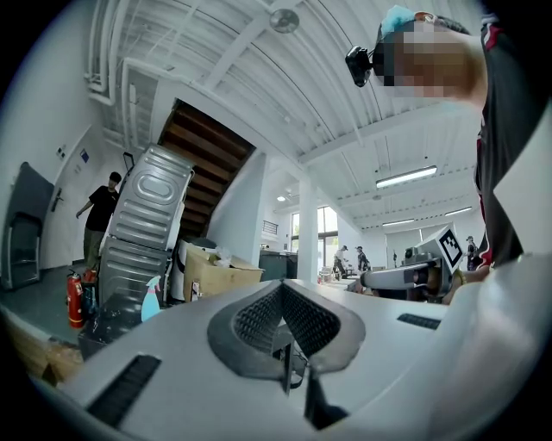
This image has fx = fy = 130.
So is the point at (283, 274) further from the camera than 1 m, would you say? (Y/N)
Y.
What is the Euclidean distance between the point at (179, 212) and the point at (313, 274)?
1.85 m.
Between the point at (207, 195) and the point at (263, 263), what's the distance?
1.64 m.
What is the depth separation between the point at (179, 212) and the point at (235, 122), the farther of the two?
0.28 m.
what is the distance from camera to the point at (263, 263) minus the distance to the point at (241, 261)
0.31 m.
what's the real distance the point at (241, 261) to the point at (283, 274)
0.81 m.
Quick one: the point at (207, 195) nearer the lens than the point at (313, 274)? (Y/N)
N.
